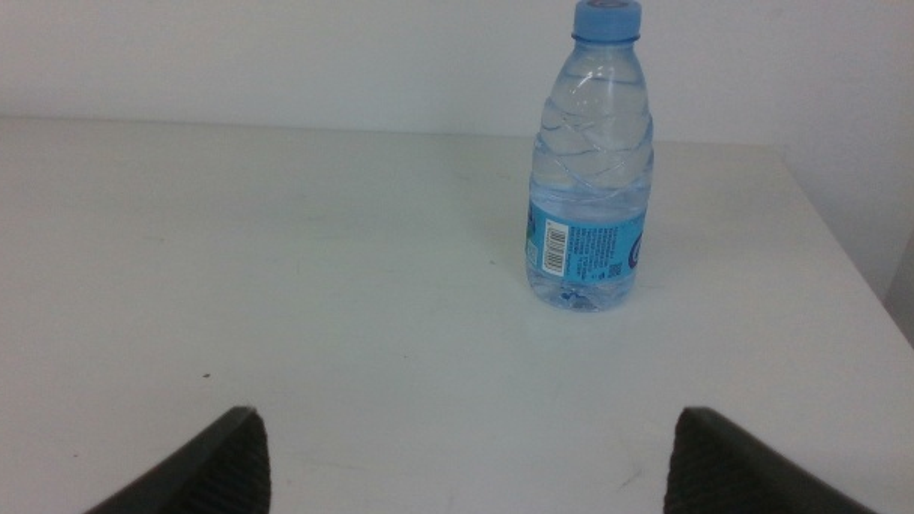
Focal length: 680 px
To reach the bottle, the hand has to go right.
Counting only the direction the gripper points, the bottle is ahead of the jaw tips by 9 inches.
